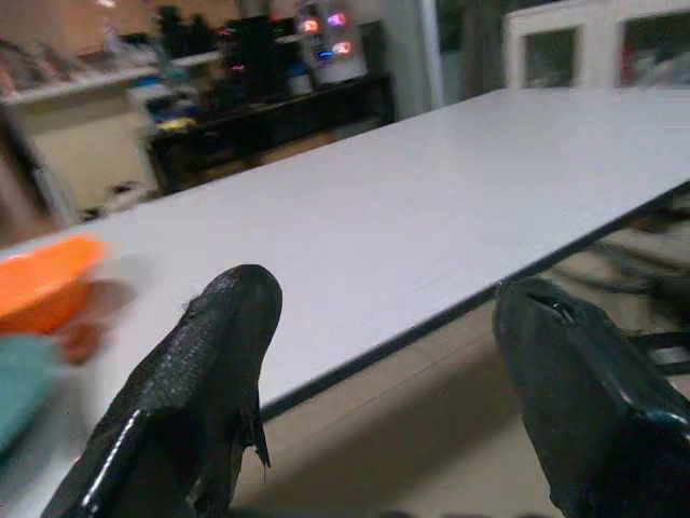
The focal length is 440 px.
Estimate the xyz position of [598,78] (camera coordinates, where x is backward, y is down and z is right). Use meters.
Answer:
(-1.187, -0.492, 0.687)

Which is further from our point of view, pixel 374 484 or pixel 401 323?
pixel 374 484

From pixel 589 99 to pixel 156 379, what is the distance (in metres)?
0.988

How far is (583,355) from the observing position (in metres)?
0.068

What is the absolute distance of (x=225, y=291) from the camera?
0.083m

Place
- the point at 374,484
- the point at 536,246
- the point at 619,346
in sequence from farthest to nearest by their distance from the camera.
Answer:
the point at 374,484
the point at 536,246
the point at 619,346

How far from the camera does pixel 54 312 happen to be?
0.380m

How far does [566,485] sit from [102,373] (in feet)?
1.114

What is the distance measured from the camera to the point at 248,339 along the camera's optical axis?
8.0cm

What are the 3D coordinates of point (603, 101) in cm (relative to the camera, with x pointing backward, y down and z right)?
(-84.2, -30.3, 49.6)

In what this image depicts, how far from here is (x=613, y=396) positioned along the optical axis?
0.062 metres

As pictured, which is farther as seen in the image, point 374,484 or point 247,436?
point 374,484

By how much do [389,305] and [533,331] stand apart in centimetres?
26.8

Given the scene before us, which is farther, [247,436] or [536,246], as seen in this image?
[536,246]

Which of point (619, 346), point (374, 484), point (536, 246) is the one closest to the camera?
point (619, 346)

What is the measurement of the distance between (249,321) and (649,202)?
46.5 centimetres

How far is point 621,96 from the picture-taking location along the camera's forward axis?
841 millimetres

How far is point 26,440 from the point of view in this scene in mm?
271

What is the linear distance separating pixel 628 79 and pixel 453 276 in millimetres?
1137

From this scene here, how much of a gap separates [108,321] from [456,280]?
31.2 centimetres

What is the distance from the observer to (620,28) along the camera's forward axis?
1.097m

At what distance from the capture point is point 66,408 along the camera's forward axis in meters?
0.294

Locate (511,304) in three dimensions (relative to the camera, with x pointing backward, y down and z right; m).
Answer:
(-0.093, 0.010, 0.035)
